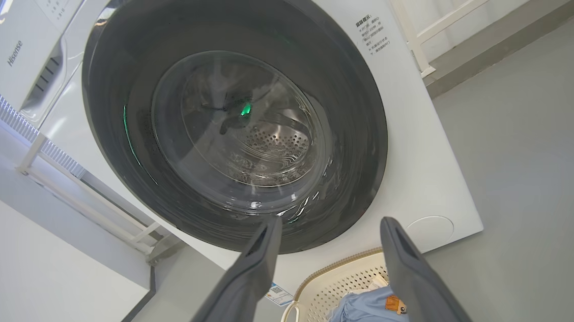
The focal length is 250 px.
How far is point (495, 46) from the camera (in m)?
0.98
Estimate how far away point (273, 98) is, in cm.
40.9
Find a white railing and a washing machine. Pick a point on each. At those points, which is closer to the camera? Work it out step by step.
White railing: at (417, 38), depth ~ 101.3 cm
Washing machine: at (240, 108), depth ~ 42.3 cm
Depths: 42.3 < 101.3
Closer: washing machine
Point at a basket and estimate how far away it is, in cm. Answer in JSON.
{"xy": [346, 276], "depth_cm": 55.0}
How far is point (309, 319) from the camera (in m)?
0.54
